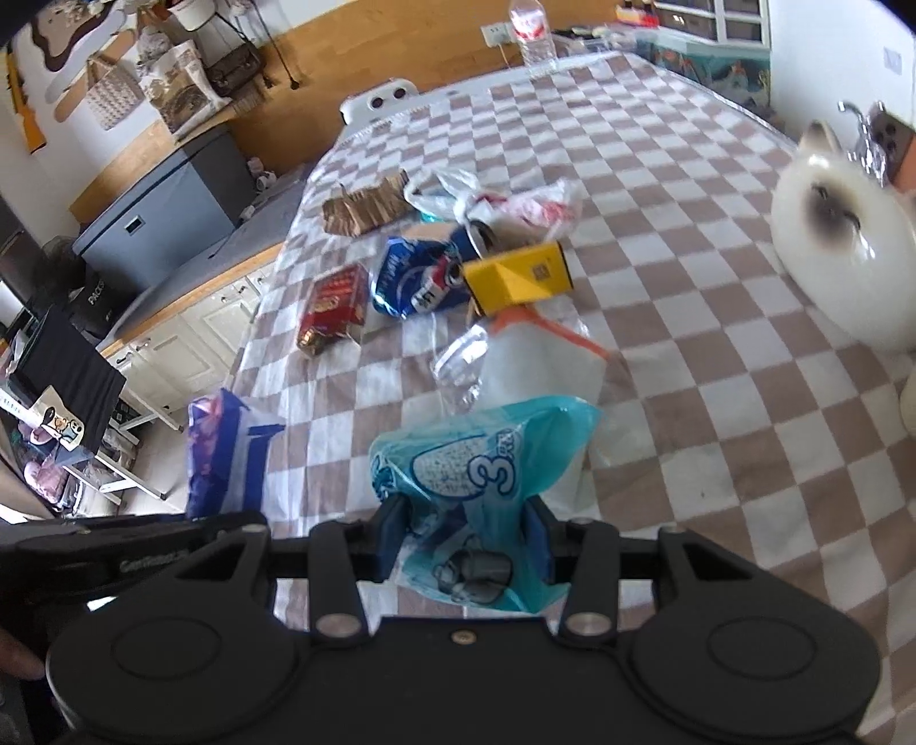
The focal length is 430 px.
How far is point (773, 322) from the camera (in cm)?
23.6
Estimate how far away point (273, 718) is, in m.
0.036
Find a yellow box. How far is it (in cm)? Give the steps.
Pixel: (536, 273)
Edges: (470, 291), (566, 262)
Span in the image = √((566 − 470)² + (291 − 262)²) = 100 px
Real span ≈ 5.2 cm
Distance = focal length × real span ÷ span in the image = 430 × 5.2 ÷ 100 = 22.4 cm
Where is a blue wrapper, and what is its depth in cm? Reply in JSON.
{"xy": [418, 278], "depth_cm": 31.9}
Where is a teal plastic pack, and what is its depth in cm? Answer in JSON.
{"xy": [469, 471], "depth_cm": 12.8}
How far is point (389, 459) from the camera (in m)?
0.136
